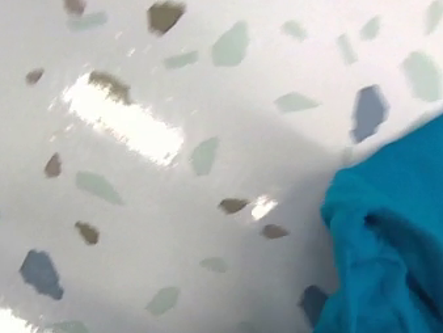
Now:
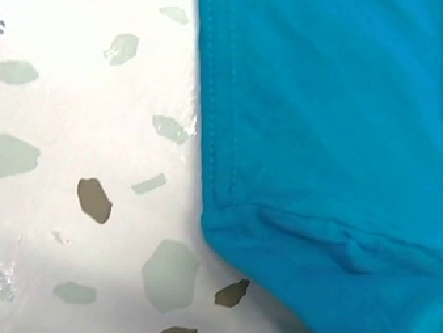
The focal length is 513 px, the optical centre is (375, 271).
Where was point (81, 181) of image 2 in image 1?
out of view
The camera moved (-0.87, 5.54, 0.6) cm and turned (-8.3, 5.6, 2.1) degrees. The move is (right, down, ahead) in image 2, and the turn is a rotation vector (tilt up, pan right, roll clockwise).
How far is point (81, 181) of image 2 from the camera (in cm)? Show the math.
In image 1: out of view, so can't triangulate
Depth by eye: about 15.3 cm
